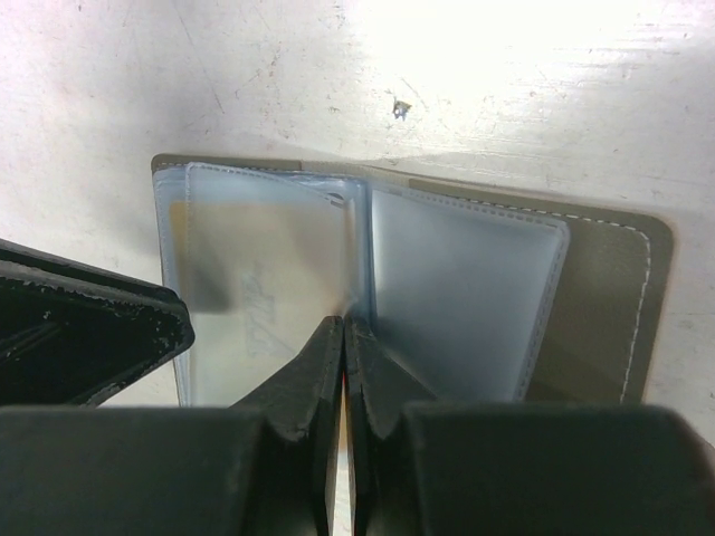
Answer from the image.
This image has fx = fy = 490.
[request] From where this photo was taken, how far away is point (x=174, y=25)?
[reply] About 0.154 meters.
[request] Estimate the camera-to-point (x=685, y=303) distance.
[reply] About 0.113 meters.
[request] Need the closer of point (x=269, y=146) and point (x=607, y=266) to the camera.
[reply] Point (x=607, y=266) is the nearer one.
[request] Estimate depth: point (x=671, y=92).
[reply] Depth: 0.103 meters.
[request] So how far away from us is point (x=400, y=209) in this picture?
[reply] 0.137 meters or so.
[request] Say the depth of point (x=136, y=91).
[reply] 0.169 meters, roughly.
